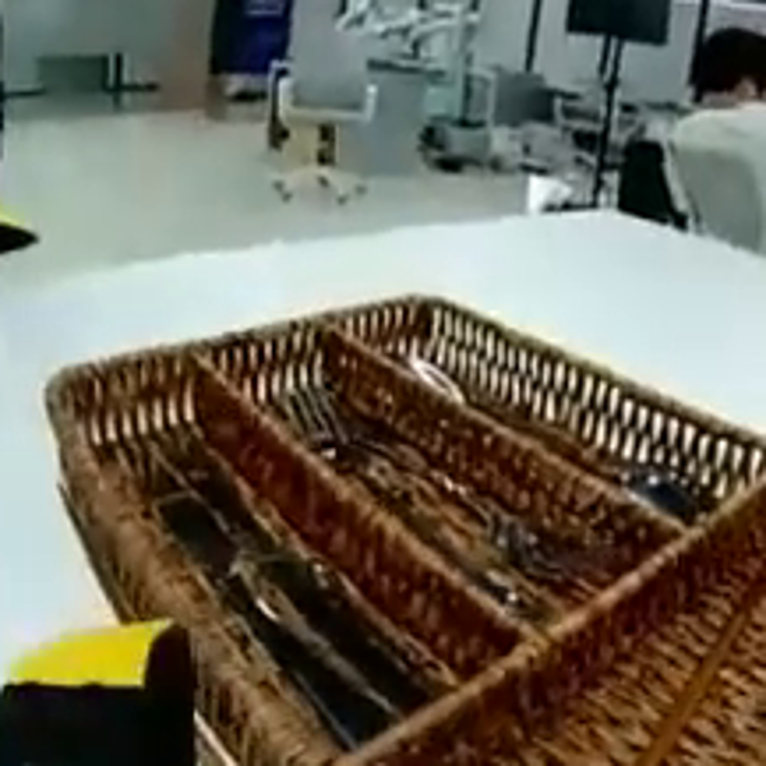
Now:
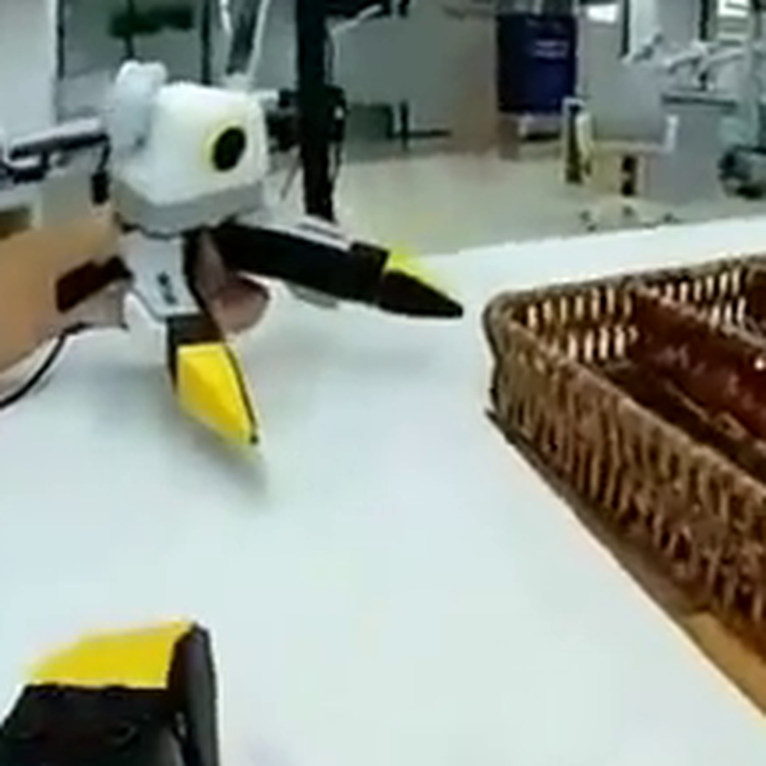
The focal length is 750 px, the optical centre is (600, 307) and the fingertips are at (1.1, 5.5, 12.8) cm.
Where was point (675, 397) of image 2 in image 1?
[229, 474]
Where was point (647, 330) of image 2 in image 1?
[207, 401]
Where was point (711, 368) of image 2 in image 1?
[254, 453]
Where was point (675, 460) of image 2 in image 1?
[153, 596]
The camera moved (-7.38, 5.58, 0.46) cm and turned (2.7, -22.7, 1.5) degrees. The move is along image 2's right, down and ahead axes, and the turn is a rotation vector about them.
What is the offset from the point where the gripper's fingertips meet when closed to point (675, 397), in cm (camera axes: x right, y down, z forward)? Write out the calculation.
Same point in image 1: (229, 474)
Lens distortion: too large to triangulate
Estimated depth ~ 35.5 cm
Right of the camera = (x - centre x) * depth / focal length = (675 - 600) * 35.5 / 750 = 3.5 cm
Down from the camera = (y - centre y) * depth / focal length = (397 - 307) * 35.5 / 750 = 4.3 cm
Offset = (right, down, depth) - fingertips = (3.5, 4.3, 35.5) - (1.1, 5.5, 12.8) = (2.4, -1.2, 22.7) cm
Is that point where the fingertips would close? no
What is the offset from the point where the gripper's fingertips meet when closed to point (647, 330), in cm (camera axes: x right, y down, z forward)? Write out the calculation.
Same point in image 1: (207, 401)
Lens distortion: too large to triangulate
Estimated depth ~ 37.8 cm
Right of the camera = (x - centre x) * depth / focal length = (647 - 600) * 37.8 / 750 = 2.4 cm
Down from the camera = (y - centre y) * depth / focal length = (330 - 307) * 37.8 / 750 = 1.2 cm
Offset = (right, down, depth) - fingertips = (2.4, 1.2, 37.8) - (1.1, 5.5, 12.8) = (1.3, -4.3, 25.0) cm
Is that point where the fingertips would close? no
